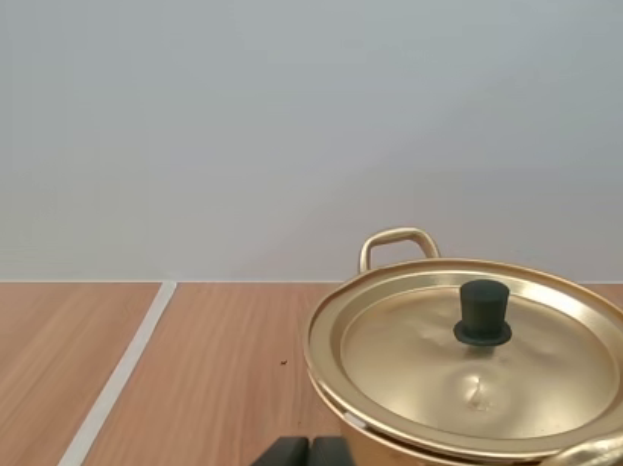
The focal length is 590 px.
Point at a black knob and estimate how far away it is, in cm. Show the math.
Location: (483, 298)
Edges: (483, 280), (483, 345)
Apparent size = 345 − 280 = 65 px
True size ≈ 3.1 cm
Distance from the camera = focal length × true size / apparent size = 590 × 3.1 / 65 = 28.1 cm
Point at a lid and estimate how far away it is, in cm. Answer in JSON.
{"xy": [488, 362], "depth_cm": 26.9}
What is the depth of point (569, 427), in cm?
23.9
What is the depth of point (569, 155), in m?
0.449
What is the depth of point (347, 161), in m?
0.446
